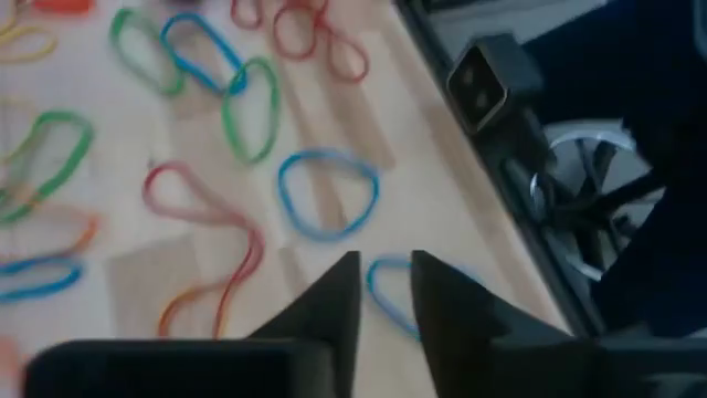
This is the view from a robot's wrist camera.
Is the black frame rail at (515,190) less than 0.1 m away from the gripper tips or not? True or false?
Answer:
False
